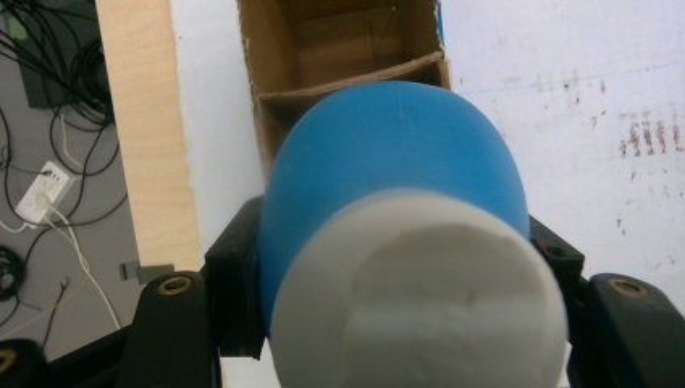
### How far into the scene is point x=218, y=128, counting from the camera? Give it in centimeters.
approximately 35.5 centimeters

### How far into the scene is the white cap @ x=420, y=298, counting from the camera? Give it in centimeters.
approximately 5.2 centimeters

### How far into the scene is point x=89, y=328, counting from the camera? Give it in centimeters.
approximately 117.1 centimeters

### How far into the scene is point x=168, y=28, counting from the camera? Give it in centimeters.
approximately 36.3 centimeters

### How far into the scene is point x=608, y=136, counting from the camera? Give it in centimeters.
approximately 32.0 centimeters

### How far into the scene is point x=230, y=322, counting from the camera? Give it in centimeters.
approximately 7.4 centimeters

